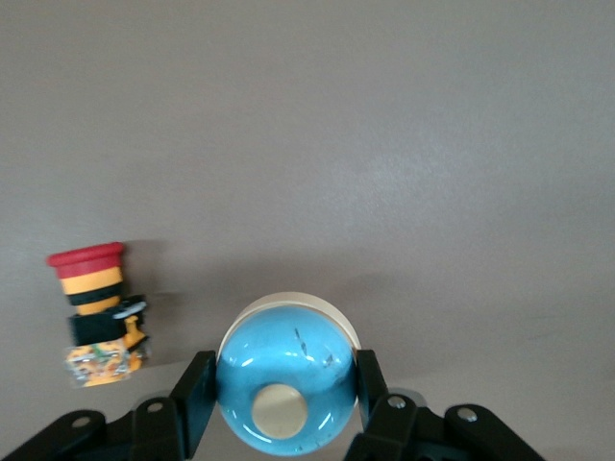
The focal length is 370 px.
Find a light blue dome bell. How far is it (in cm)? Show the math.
Position in the image: (284, 375)
Opposite edges: (217, 369), (354, 379)
Apparent size = sqrt((354 - 217)^2 + (379 - 369)^2) = 137 px
True size ≈ 5.4 cm
Depth = focal length * true size / apparent size = 370 * 5.4 / 137 = 14.6 cm
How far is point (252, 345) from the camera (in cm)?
14.3
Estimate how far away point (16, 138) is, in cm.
23.1
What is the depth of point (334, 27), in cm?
22.1
